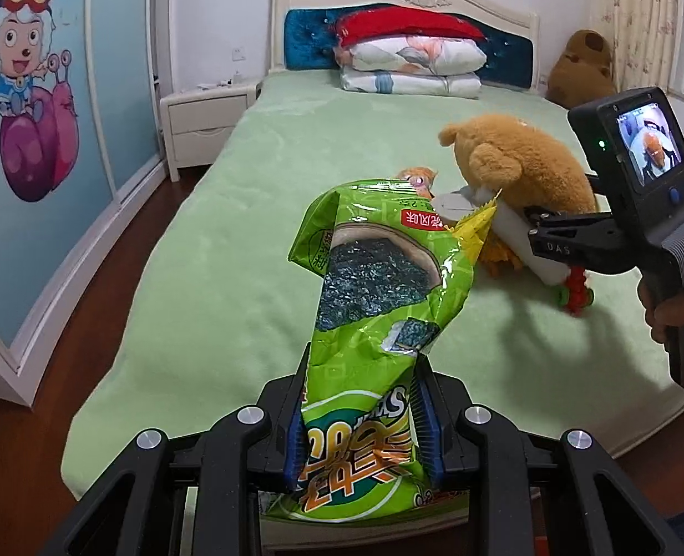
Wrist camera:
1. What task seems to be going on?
Picking up items from a bed
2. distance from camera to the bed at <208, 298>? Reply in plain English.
Looks like 29.1 cm.
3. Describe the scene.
A gripper holds up a green snack packet in a bedroom, in front of a bed with a pale green cover. Stuffed toys lie on the bed, and folded bedding is stacked by the headboard. A second hand-held gripper with a small screen is on the right, and a blue wardrobe with a cartoon picture is on the left.
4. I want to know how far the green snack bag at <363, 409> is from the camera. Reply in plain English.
Maybe 8.1 cm.
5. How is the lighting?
Bright and fairly even
